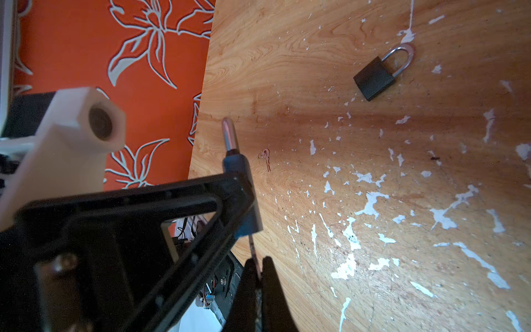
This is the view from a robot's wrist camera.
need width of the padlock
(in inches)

1.2

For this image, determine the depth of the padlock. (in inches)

7.4

